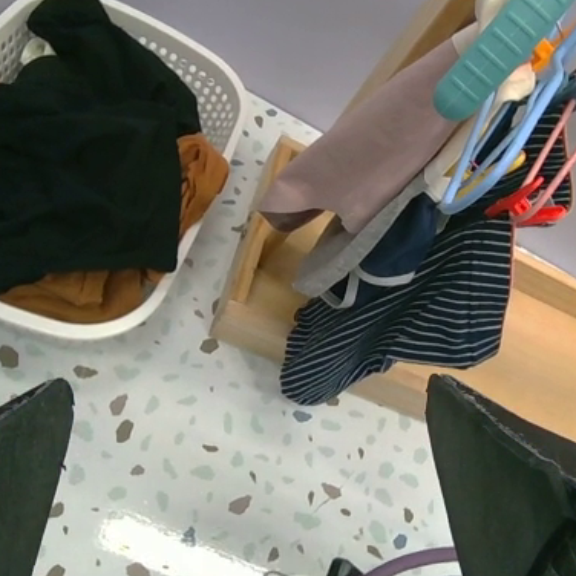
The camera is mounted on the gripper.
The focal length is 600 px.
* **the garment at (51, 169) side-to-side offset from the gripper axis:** 15.7 centimetres to the left.
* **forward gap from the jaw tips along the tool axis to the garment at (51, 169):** 26.8 centimetres.
